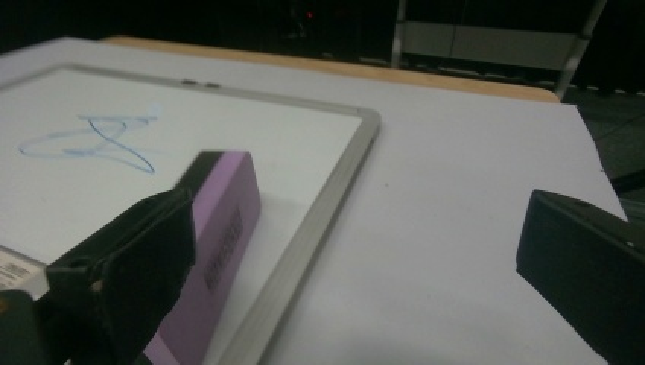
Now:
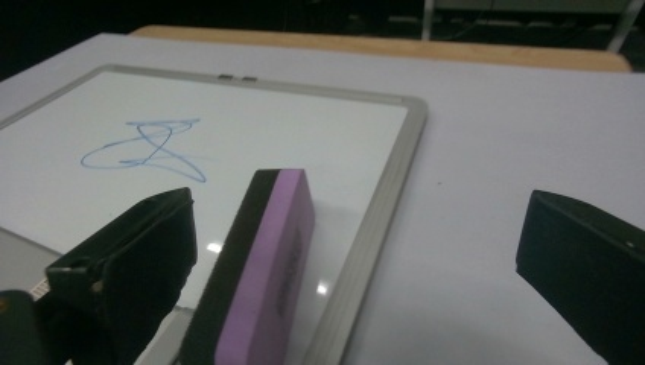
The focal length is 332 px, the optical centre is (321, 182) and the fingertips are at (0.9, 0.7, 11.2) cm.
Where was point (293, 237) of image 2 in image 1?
[232, 214]
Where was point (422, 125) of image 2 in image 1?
[374, 133]
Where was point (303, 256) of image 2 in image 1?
[244, 238]
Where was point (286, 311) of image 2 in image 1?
[218, 283]
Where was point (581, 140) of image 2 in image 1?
[520, 154]
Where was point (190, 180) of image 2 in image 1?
[139, 171]
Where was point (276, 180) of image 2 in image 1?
[218, 160]
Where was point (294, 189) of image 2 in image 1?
[236, 168]
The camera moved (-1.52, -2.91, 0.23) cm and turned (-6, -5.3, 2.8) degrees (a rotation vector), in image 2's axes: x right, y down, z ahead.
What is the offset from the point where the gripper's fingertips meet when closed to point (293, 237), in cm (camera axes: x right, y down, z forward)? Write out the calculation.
Match in image 1: (232, 214)
Lens distortion: small
Without the rotation = (232, 214) rotated by (6, 5.3, -2.8) degrees = (265, 182)
Parallax in y = 182 - 237 = -55 px
Pixels from centre = 182 - 182 = 0 px
Depth = (focal length * move down - pixels from centre * move ahead) / parallax = (332 * (-2.91) - 0 * 0.23) / (-55) = (-966.12 - 0) / (-55) = -966.12 / (-55) = 17.6 cm
Right of the camera = (x - centre x) * depth / focal length = (293 - 321) * 17.6 / 332 = -1.5 cm
Down from the camera = (y - centre y) * depth / focal length = (237 - 182) * 17.6 / 332 = 2.9 cm
Offset = (right, down, depth) - fingertips = (-1.5, 2.9, 17.6) - (0.9, 0.7, 11.2) = (-2.4, 2.2, 6.4) cm
If I closed now, would that point be between the fingertips? no
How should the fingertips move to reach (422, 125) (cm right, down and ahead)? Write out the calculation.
Match in image 1: (374, 133)
Lens distortion: small
Without the rotation = (374, 133) rotated by (6, 5.3, -2.8) degrees = (404, 92)
Parallax in y = 92 - 125 = -33 px
Pixels from centre = 92 - 182 = -90 px
Depth = (focal length * move down - pixels from centre * move ahead) / parallax = (332 * (-2.91) - (-90) * 0.23) / (-33) = (-966.12 - (-20.7)) / (-33) = -945.42 / (-33) = 28.6 cm
Right of the camera = (x - centre x) * depth / focal length = (422 - 321) * 28.6 / 332 = 8.7 cm
Down from the camera = (y - centre y) * depth / focal length = (125 - 182) * 28.6 / 332 = -4.9 cm
Offset = (right, down, depth) - fingertips = (8.7, -4.9, 28.6) - (0.9, 0.7, 11.2) = (7.8, -5.6, 17.4) cm
If I closed now, would that point be between the fingertips? no
